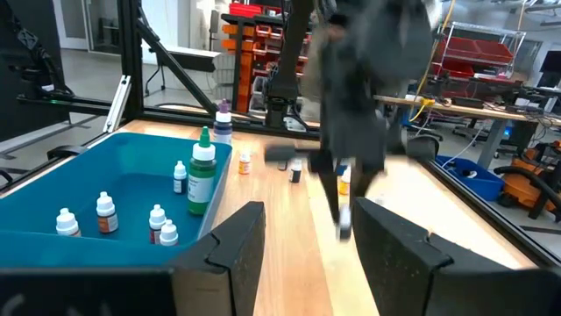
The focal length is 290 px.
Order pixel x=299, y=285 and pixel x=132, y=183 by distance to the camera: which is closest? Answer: Pixel x=299, y=285.
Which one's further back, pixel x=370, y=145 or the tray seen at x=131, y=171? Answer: The more distant is the tray seen at x=131, y=171.
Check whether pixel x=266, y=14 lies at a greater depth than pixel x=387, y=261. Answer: Yes.
